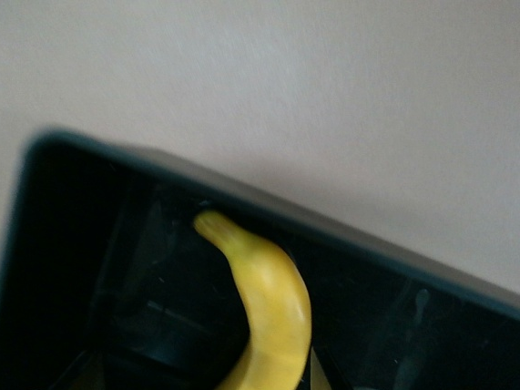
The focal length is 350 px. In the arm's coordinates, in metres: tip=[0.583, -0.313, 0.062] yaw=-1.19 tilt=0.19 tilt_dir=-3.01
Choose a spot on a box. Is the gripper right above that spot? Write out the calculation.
Box: pixel (364, 251)
Where the gripper would land: (220, 289)
Offset right in the picture: about 0.064 m
Offset up in the picture: about 0.055 m
Picture right, in the arm's axes = (cos(yaw), sin(yaw)) = (cos(-1.19), sin(-1.19)) = (0.372, -0.928)
Picture up, in the arm's axes = (-sin(yaw), cos(yaw)) = (0.928, 0.372)
Move = offset right * picture right + offset up * picture up = 0.064 * (0.372, -0.928) + 0.055 * (0.928, 0.372) = (0.075, -0.039) m
New position = tip + move = (0.583, -0.313) + (0.075, -0.039) = (0.658, -0.352) m
Distance to move = sqrt(0.075^2 + (-0.039)^2) = 0.085 m
Lined up (within 0.02 m)? 0.085 >= 0.02, so no
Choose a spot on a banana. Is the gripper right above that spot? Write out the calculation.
Banana: pixel (274, 305)
Where the gripper would land: (220, 289)
Offset right in the picture: about 0.033 m
Offset up in the picture: about 0.007 m, after correcting for the viewing angle (in raw pixels, the point is below the landing spot)
Picture right, in the arm's axes = (cos(yaw), sin(yaw)) = (cos(-1.19), sin(-1.19)) = (0.372, -0.928)
Picture up, in the arm's axes = (-sin(yaw), cos(yaw)) = (0.928, 0.372)
Move = offset right * picture right + offset up * picture up = 0.033 * (0.372, -0.928) + 0.007 * (0.928, 0.372) = (0.019, -0.028) m
New position = tip + move = (0.583, -0.313) + (0.019, -0.028) = (0.602, -0.341) m
Distance to move = sqrt(0.019^2 + (-0.028)^2) = 0.034 m
Lined up (within 0.02 m)? 0.034 >= 0.02, so no
